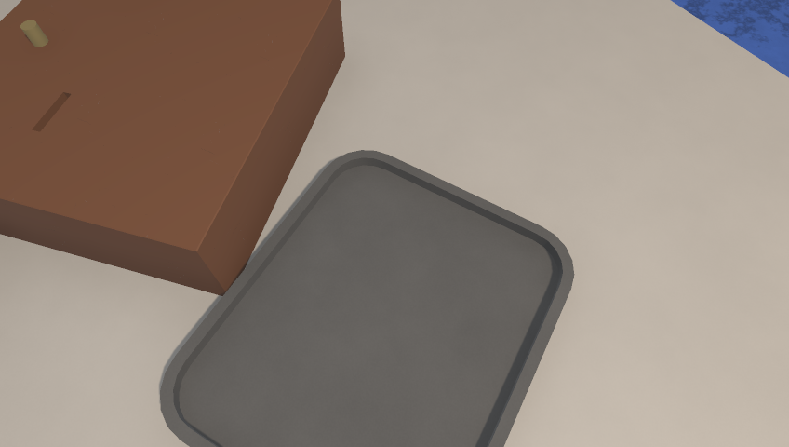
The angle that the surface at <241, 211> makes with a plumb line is 0 degrees.
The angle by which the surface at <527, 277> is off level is 0 degrees.
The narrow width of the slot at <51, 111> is 0.5cm.
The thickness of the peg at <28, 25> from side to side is 0.8cm.
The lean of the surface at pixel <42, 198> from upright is 90 degrees.
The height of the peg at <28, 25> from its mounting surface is 1.1cm.
